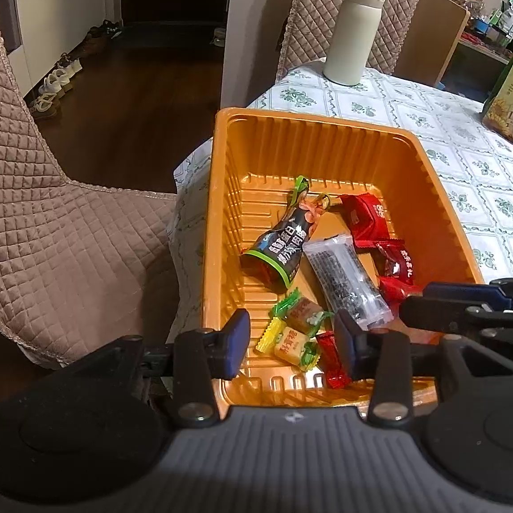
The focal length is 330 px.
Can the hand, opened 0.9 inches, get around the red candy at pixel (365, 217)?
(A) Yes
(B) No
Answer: (B)
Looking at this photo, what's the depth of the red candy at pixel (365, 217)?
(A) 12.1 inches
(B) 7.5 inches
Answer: (A)
